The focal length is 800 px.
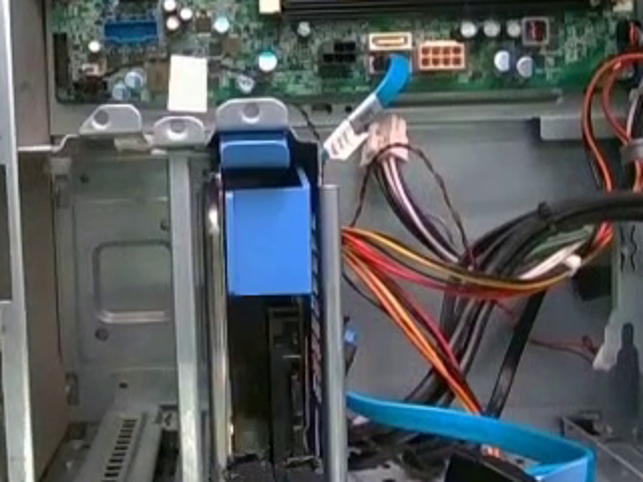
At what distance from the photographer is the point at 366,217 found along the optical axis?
1.149 feet

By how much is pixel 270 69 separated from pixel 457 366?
0.448 feet

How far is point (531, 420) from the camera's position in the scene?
1.231 ft

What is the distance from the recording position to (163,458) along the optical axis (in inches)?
11.58

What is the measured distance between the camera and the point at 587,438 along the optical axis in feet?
1.12

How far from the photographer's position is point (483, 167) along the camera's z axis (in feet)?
1.18

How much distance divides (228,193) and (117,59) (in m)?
0.15

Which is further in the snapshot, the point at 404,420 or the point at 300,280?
the point at 404,420

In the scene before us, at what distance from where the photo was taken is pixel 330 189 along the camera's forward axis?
0.21 meters

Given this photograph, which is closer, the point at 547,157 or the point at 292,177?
the point at 292,177

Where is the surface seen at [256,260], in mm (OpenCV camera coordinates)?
(-16, 5, 196)

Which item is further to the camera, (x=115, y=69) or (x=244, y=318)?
(x=115, y=69)

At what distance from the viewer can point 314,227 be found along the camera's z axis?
21.0 cm

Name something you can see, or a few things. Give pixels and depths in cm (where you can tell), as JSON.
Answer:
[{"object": "thin blue cable", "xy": [459, 422]}, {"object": "disk", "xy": [266, 229], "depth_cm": 19.6}]

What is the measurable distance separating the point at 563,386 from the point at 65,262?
230 mm

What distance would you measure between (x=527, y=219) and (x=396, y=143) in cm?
5.7

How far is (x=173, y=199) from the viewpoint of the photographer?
0.643ft

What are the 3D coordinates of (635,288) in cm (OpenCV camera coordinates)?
(11.6, 1.7, 31.5)
